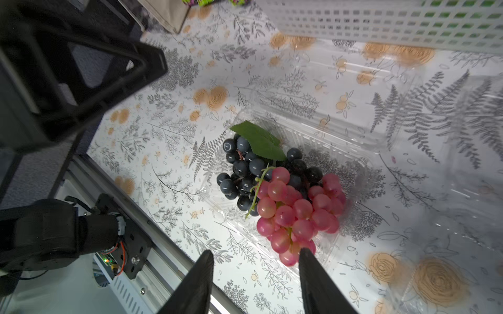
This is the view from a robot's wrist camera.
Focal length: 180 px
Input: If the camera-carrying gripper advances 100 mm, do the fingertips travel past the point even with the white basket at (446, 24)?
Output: no
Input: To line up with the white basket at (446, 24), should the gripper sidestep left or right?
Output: right
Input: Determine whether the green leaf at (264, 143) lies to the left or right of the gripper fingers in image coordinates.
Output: right
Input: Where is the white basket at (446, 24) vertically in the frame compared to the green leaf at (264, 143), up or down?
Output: up
